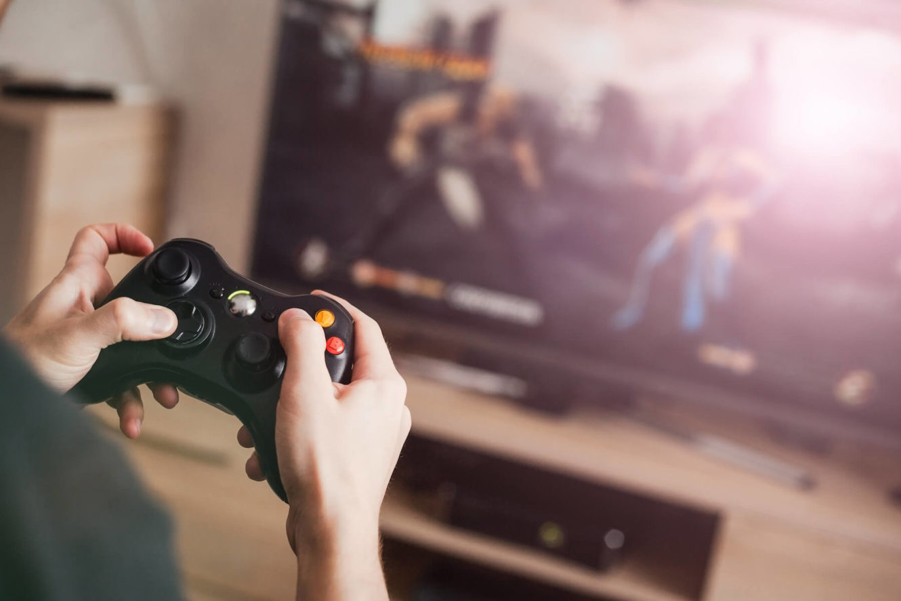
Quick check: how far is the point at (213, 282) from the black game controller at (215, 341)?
roughly 44 millimeters
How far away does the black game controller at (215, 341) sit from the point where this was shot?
roughly 711 millimeters
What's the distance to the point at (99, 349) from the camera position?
roughly 675 millimeters
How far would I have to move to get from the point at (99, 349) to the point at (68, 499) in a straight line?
roughly 246 millimeters
